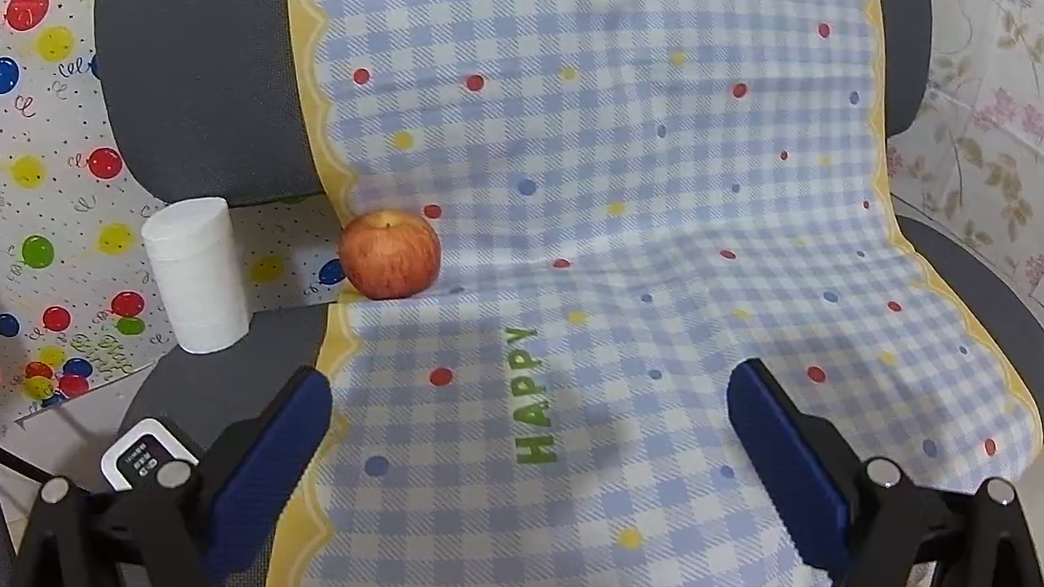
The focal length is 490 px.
With a barrier placed midway between the white paper cup and the red apple, which side of it in the image, left or right, would the arm reach to grab the red apple?
A) right
B) left
=> A
The arm must reach the white paper cup, starting from the red apple; which direction across the image is that, left or right?
A) right
B) left
=> B
